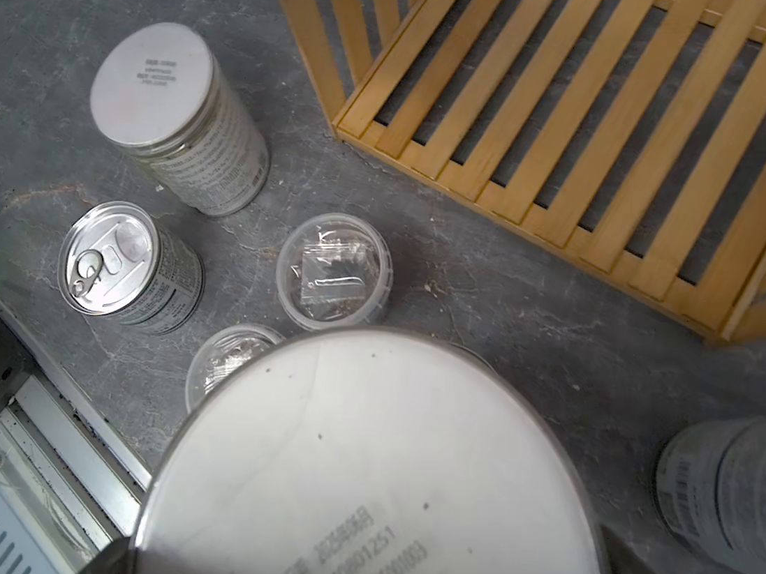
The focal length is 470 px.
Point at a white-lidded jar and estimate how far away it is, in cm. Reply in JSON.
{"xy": [369, 517], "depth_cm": 8.8}
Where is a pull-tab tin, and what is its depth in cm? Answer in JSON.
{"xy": [122, 270], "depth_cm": 31.0}
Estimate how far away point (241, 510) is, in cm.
9.0
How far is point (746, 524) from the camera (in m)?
0.184
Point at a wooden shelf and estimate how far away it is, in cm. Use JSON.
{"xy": [601, 118], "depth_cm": 32.8}
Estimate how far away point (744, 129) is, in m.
0.297
